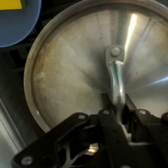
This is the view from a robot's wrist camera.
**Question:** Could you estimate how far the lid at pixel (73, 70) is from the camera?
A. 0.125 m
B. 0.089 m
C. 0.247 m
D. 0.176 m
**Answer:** D

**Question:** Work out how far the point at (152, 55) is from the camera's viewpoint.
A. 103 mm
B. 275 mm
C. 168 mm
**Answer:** C

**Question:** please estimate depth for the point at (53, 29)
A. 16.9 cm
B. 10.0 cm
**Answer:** A

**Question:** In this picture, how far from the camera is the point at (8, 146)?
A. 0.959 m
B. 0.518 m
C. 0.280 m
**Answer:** B

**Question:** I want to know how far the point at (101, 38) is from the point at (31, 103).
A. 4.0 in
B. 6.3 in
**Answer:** A

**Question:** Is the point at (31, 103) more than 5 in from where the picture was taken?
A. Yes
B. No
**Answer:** A

